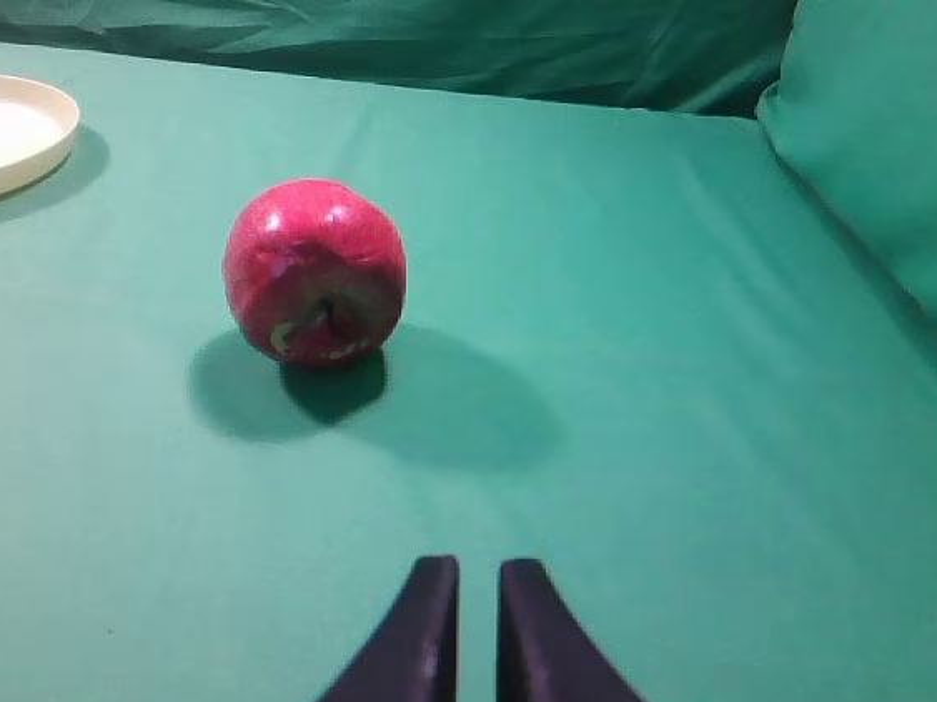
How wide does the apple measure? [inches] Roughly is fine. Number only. 3
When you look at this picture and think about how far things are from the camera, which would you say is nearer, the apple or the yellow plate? apple
